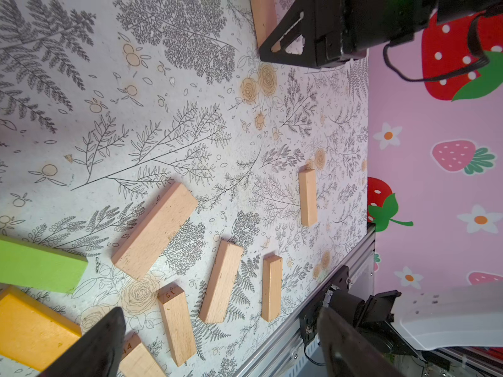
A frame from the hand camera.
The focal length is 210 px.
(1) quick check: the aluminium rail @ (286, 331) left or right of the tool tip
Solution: right
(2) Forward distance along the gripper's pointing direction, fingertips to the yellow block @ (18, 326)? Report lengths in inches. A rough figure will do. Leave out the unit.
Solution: 1
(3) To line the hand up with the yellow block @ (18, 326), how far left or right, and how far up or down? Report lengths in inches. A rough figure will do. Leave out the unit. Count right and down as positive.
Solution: -5, +2
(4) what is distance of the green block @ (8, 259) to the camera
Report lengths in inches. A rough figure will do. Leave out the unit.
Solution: 5
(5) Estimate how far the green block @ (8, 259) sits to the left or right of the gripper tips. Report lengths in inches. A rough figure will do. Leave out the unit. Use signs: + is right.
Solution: -5
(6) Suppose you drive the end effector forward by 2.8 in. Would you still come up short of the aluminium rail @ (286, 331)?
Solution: yes
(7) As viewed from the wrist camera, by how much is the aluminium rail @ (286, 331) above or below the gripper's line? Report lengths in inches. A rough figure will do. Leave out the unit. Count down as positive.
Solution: +11
